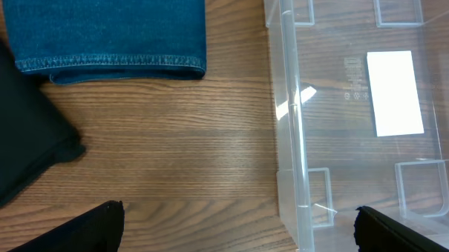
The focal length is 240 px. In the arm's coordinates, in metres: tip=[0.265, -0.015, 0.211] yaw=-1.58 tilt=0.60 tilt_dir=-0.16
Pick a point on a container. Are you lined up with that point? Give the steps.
Container: at (404, 173)
Where the gripper would land, going straight down: (220, 177)
Offset right in the picture: about 0.261 m
Offset up in the picture: about 0.005 m
Picture right, in the arm's axes = (cos(yaw), sin(yaw)) = (cos(-1.58), sin(-1.58)) = (-0.009, -1.000)
Picture up, in the arm's axes = (-sin(yaw), cos(yaw)) = (1.000, -0.009)
Move = offset right * picture right + offset up * picture up = 0.261 * (-0.009, -1.000) + 0.005 * (1.000, -0.009) = (0.003, -0.261) m
New position = tip + move = (0.265, -0.015) + (0.003, -0.261) = (0.268, -0.276) m
Length of the move = sqrt(0.003^2 + (-0.261)^2) = 0.261 m
Lined up (within 0.02 m)? 0.261 >= 0.02, so no
